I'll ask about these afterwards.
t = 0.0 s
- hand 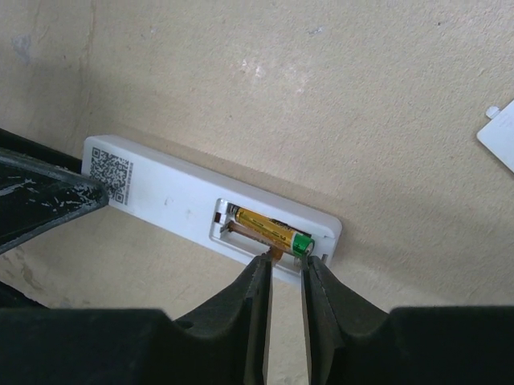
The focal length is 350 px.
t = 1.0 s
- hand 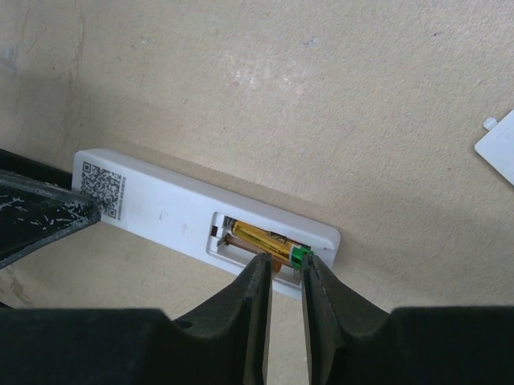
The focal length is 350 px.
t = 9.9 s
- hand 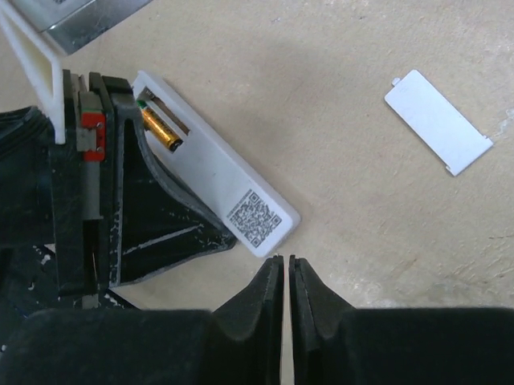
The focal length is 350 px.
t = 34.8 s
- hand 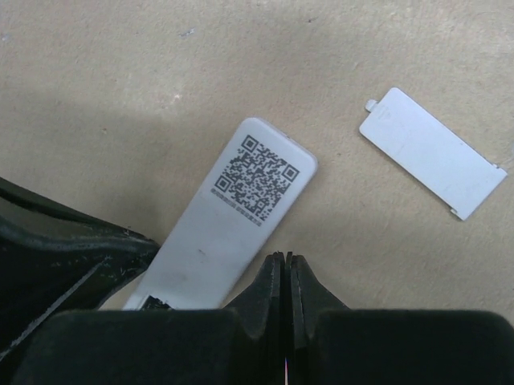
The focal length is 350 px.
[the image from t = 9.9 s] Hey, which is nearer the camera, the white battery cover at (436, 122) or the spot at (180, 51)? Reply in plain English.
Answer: I'd say the white battery cover at (436, 122).
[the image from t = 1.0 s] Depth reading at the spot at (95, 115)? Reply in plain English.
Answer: 21.4 centimetres.
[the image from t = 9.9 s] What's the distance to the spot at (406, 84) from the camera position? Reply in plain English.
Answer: 19.4 centimetres or so.
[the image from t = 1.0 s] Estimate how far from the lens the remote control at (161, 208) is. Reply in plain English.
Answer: Estimated at 18.4 centimetres.
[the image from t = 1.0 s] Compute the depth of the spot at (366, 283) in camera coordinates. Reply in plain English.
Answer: Close to 17.4 centimetres.
